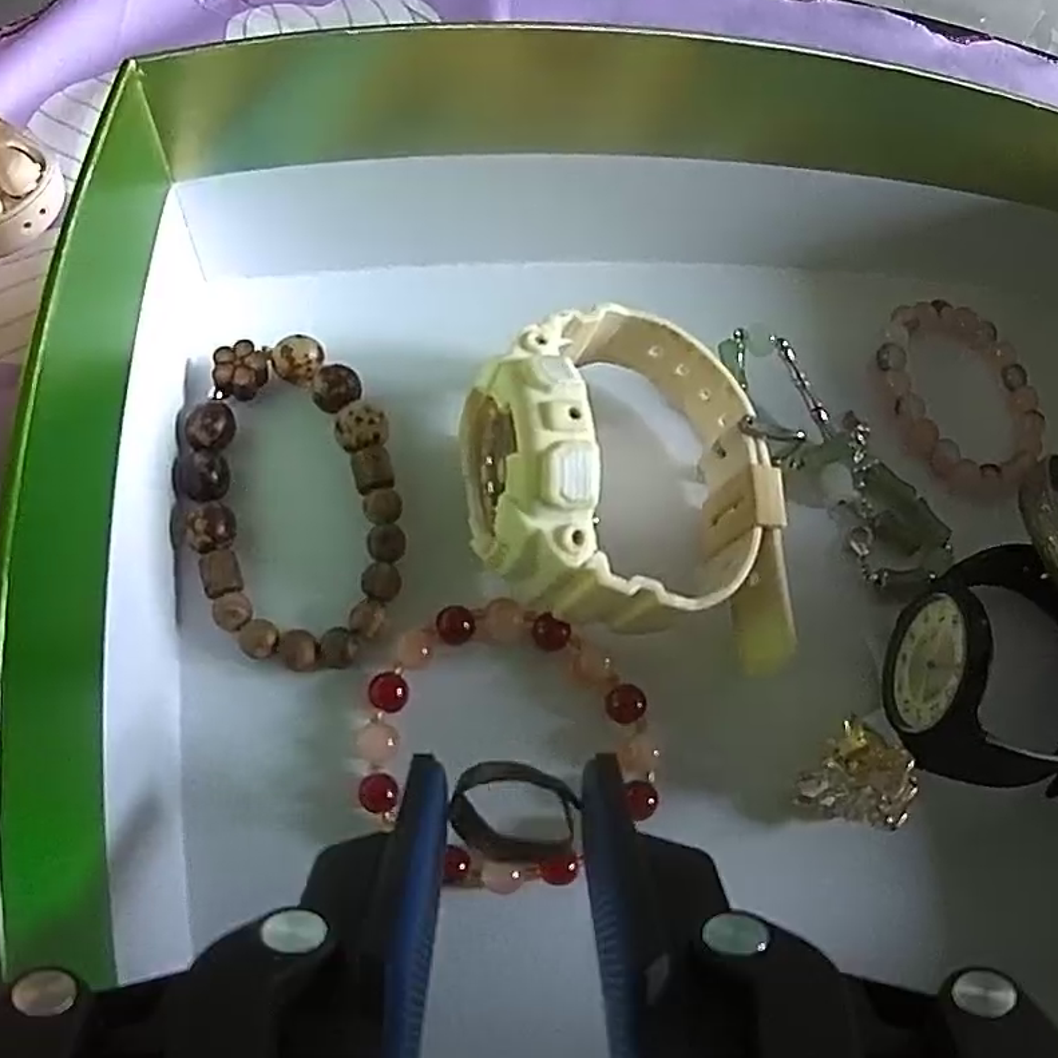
The cream watch — how wide is it in reality?
Approximately 6 centimetres
What depth does the camera see the cream watch at?
Approximately 14 centimetres
